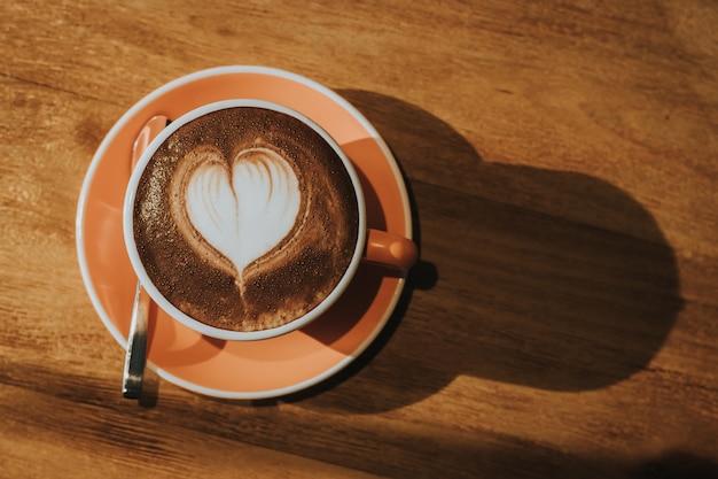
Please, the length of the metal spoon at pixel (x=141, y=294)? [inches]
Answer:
Around 4.9 inches long.
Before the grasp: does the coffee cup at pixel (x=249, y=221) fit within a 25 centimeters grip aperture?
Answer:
yes
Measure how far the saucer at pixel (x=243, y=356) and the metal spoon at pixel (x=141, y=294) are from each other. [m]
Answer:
My estimate is 0.054 meters.
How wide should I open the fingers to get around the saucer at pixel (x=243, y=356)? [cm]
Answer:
Best guess: 15.3 centimeters.
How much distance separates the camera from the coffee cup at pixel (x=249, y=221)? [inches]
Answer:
Depth: 13.0 inches.
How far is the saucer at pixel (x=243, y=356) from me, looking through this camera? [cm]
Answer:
Maybe 37.3 centimeters.
